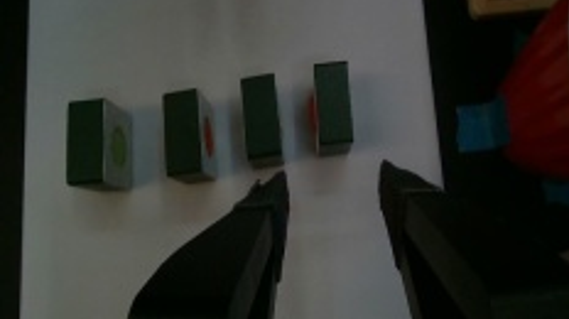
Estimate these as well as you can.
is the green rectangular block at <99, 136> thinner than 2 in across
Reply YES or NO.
YES
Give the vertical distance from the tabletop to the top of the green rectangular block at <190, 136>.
approx. 1.4 in
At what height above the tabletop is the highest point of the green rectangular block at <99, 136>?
approx. 1.4 in
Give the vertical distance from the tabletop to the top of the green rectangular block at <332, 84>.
approx. 1.5 in
